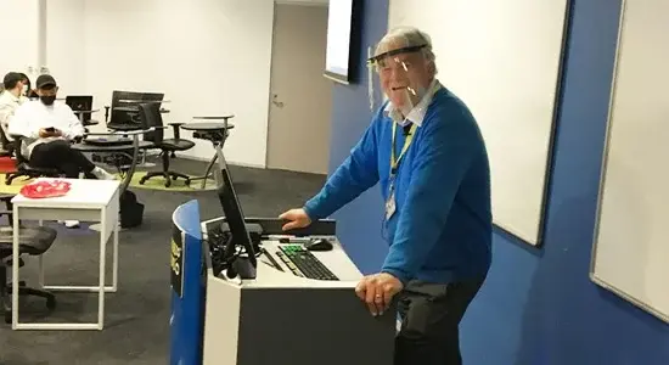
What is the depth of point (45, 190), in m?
3.947
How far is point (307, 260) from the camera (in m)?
2.287
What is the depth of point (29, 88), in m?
7.416
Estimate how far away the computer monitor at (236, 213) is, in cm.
208.2
